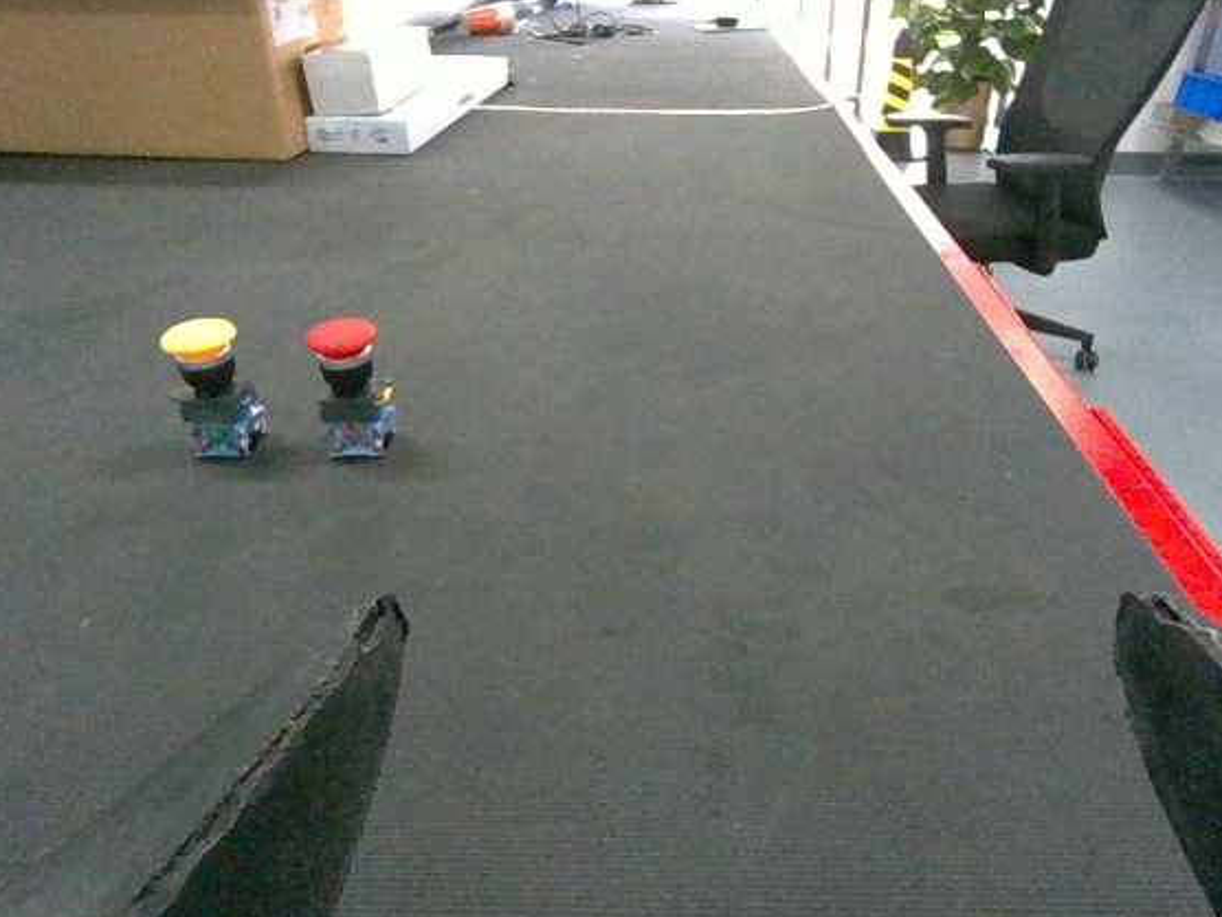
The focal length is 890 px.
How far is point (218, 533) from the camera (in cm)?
46.2
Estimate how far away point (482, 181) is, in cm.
105.4
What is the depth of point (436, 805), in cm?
32.8
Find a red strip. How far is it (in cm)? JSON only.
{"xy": [1194, 559], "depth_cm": 45.8}
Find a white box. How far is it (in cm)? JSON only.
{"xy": [363, 75], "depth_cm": 111.9}
